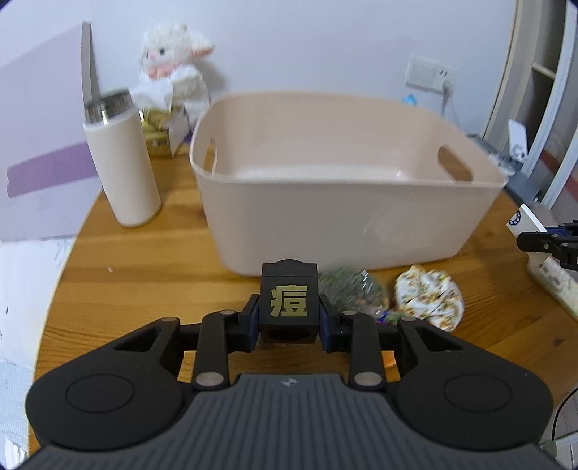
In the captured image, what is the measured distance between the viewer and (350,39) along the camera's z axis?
0.49m

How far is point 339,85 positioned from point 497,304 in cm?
57.3

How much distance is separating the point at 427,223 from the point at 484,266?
151 millimetres

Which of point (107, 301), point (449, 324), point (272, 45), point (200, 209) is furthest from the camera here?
point (272, 45)

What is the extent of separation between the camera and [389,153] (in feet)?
1.20

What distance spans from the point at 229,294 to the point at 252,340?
5.44 inches

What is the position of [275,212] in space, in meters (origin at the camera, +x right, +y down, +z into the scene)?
(-0.009, -0.015, 0.175)

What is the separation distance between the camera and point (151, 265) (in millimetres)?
249

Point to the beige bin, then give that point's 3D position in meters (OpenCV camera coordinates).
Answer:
(325,224), at (0.025, -0.008, 0.187)

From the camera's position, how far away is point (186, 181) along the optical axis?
1.156 ft

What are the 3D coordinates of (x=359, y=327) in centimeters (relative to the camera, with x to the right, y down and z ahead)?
(2.5, 3.3, 9.0)

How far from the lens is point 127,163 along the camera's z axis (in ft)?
0.76

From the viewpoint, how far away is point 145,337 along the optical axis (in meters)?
0.08

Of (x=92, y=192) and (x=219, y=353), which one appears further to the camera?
(x=92, y=192)

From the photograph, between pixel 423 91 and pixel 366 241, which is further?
pixel 423 91

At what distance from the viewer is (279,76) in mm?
543

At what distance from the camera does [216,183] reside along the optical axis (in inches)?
6.23

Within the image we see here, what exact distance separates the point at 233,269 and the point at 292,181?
0.355 feet

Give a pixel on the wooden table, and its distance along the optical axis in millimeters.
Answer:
(145, 275), 239 millimeters
